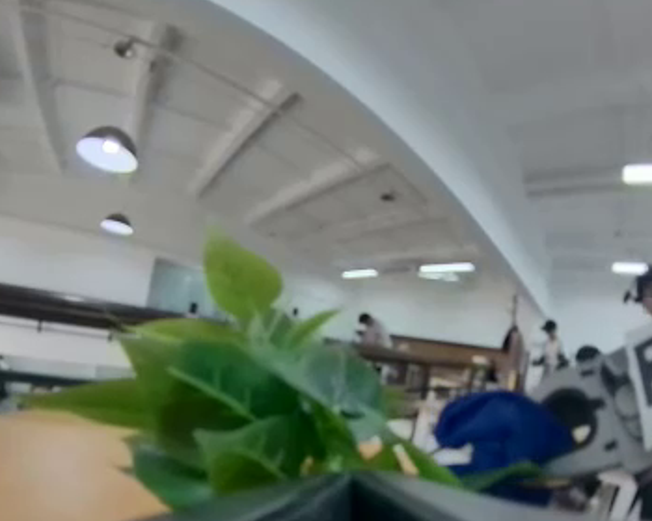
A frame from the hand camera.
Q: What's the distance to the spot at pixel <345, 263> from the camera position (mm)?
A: 7784
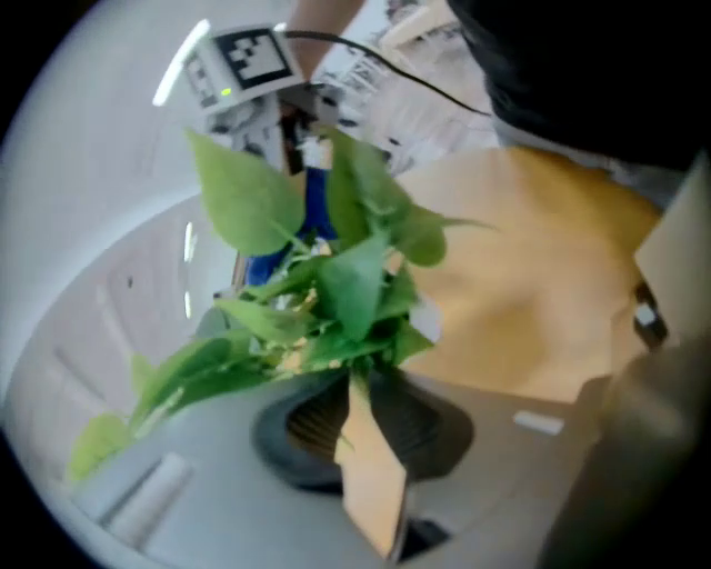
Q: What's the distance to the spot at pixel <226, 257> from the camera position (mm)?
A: 5090
